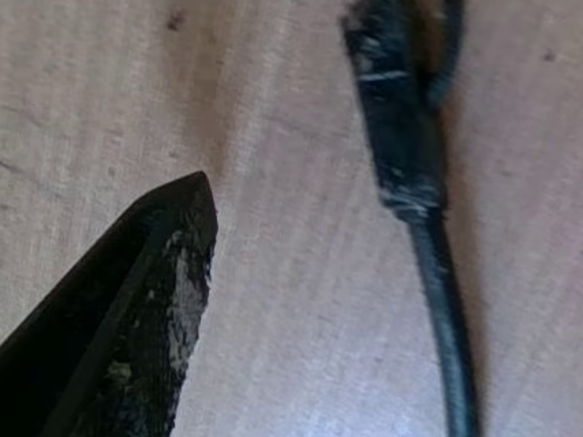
1. What is the distance between point (376, 234) and point (459, 179), measured point to point, in inches?
0.6
2. Point (376, 234) is how far from the camera, in inches?
5.1
3. Please identify which of point (272, 393) and point (388, 85) is nearest the camera.
point (388, 85)
4. Point (451, 178) or point (440, 425), farther from camera?
point (440, 425)
5. Work out how far point (131, 47) is from the camera's viewpoint. I need it in inches.
4.8
6. Camera distance of point (459, 179), in inches?
4.9
7. Please determine how far apart point (451, 178) and point (272, 393) are. I need it in inches.
1.9
